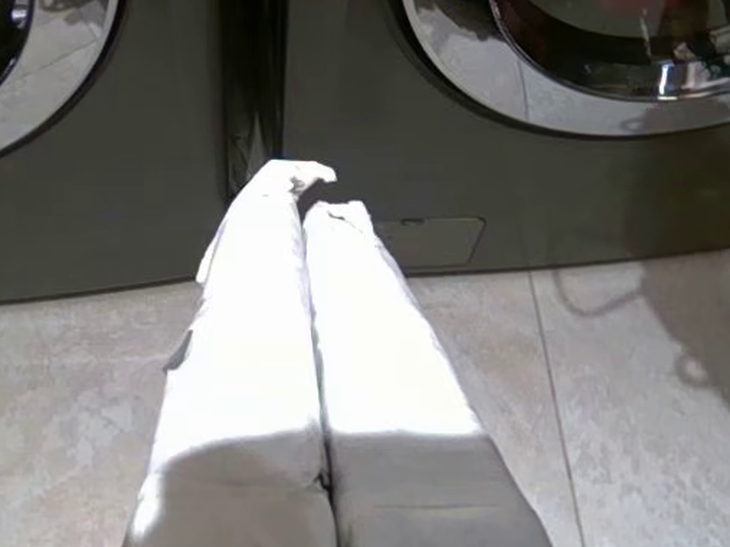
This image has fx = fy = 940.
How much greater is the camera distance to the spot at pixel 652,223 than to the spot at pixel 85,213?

7.2 inches.

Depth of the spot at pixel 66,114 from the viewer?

32.5 inches.

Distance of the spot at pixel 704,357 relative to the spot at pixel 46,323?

31.2 inches.

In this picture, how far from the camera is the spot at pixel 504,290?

47.9 inches.

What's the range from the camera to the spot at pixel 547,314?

47.4 inches.

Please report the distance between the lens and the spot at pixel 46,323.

44.5 inches.

